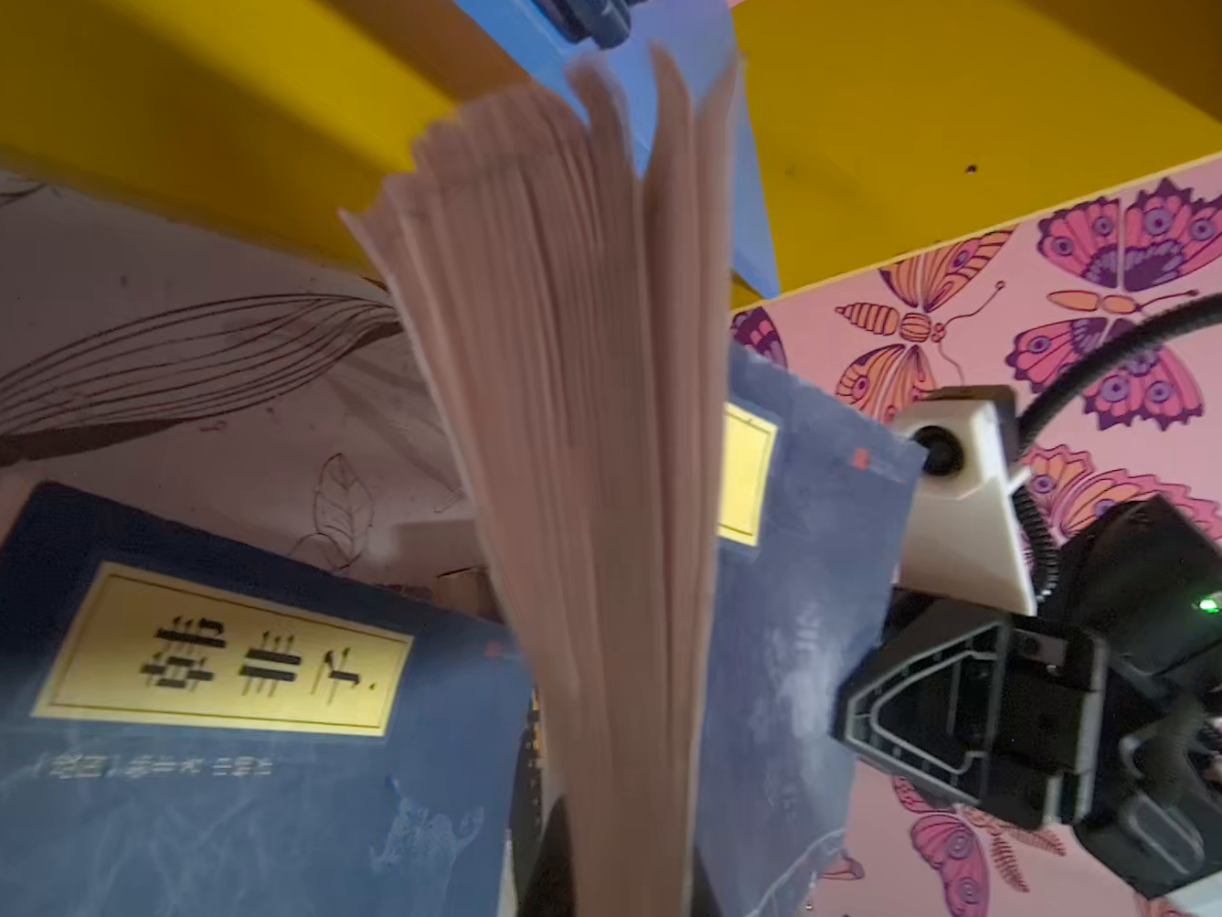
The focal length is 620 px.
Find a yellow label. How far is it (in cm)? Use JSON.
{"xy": [177, 652], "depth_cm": 14.3}
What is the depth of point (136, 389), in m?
0.193
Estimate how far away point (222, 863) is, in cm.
15.3
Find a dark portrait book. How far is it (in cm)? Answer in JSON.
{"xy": [177, 812], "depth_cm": 14.4}
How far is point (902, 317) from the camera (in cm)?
72.1
